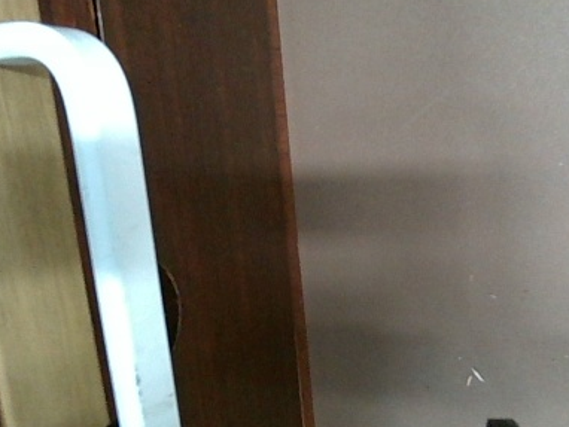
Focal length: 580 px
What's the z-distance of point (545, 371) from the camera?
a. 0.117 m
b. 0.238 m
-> b
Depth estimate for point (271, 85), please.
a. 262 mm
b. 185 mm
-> a
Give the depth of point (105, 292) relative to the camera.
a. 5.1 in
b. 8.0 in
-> a
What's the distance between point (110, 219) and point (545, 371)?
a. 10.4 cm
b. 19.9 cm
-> b
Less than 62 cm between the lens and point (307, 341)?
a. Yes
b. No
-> a
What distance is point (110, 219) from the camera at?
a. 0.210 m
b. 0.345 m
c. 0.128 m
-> c
